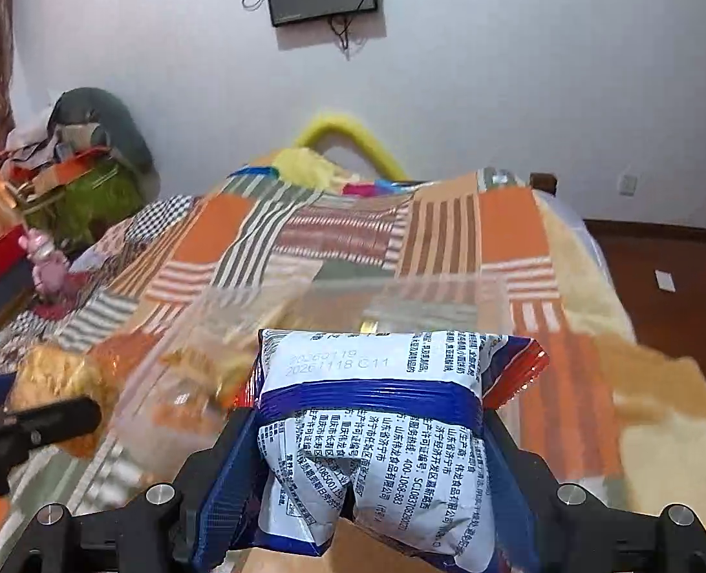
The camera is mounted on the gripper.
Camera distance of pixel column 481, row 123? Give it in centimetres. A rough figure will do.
The depth is 140 cm.

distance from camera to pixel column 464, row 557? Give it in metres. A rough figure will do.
It's 0.08 m away.

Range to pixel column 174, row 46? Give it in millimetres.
1345 mm.

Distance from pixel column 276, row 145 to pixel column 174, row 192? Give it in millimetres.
I'd say 577 mm.

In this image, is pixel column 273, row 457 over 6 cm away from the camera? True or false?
true

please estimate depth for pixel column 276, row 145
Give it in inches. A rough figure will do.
About 62 in from the camera.

